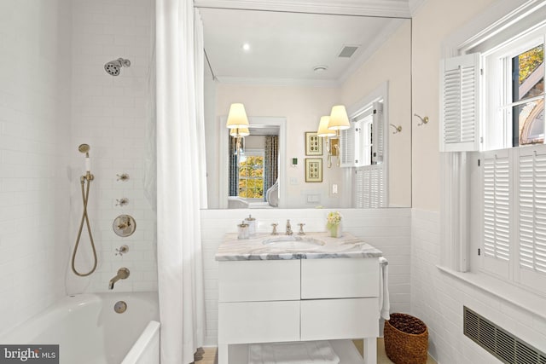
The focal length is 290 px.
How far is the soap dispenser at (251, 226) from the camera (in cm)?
215.4
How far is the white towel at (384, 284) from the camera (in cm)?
183.9
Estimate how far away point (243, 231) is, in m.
2.09
